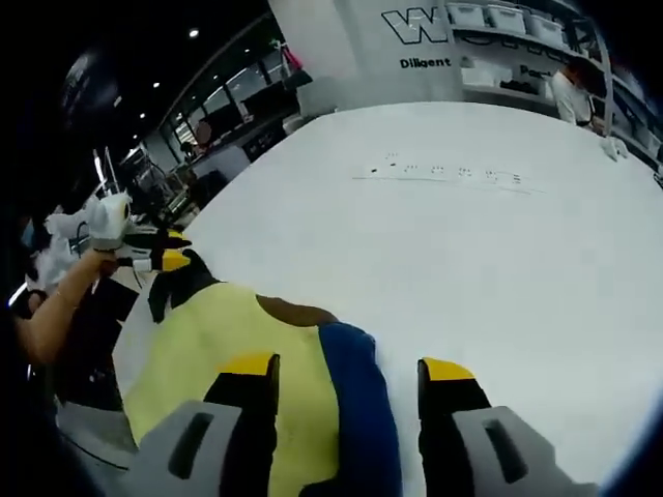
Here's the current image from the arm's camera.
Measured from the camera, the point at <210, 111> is 303.3 cm away.
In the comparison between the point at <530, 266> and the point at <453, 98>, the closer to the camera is the point at <530, 266>.
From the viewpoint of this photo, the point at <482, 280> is 16.3 cm away.
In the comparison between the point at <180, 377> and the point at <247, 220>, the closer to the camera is the point at <180, 377>.
